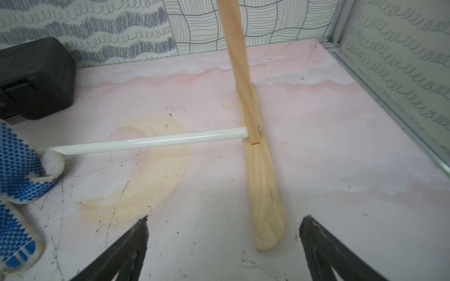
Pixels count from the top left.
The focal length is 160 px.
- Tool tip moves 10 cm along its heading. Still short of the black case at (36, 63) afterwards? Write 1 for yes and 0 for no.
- 1
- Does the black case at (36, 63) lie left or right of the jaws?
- left
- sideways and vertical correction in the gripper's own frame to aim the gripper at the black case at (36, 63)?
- 30.6 cm left and 7.4 cm up
